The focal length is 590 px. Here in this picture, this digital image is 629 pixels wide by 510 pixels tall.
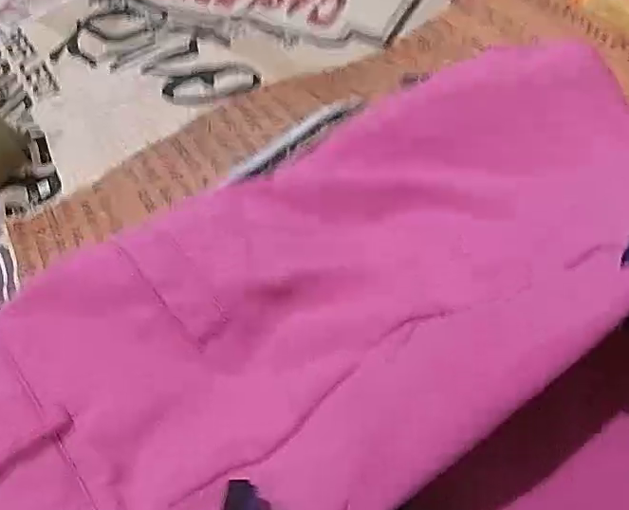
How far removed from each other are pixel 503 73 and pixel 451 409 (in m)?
0.189

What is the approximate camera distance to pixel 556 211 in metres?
0.211

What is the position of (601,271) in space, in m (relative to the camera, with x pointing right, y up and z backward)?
(0.069, -0.002, -0.129)

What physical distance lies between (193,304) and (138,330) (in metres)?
0.019

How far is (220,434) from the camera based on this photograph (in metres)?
0.149

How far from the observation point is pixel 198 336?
0.174 m

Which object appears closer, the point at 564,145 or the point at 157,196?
the point at 564,145

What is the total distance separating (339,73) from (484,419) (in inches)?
12.08

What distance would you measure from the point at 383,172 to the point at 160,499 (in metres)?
0.150

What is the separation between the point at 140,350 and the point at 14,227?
0.207 m

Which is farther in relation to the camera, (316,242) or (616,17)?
(616,17)

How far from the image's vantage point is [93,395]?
6.25 inches

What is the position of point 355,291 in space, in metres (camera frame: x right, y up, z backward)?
(0.013, -0.011, -0.186)

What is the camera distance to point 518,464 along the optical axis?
0.137 m

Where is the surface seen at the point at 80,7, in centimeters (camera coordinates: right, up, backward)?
(-23.1, 25.9, -52.1)

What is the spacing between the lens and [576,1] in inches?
15.26

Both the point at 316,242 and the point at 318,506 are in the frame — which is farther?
the point at 316,242

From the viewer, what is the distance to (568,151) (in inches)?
9.34

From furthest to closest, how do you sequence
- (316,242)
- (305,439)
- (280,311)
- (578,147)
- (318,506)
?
(578,147), (316,242), (280,311), (305,439), (318,506)

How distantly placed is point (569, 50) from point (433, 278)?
15.7 cm

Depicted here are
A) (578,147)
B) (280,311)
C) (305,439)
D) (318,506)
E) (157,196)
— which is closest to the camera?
(318,506)

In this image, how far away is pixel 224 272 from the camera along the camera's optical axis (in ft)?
0.614

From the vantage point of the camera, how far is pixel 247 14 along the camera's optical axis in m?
0.451
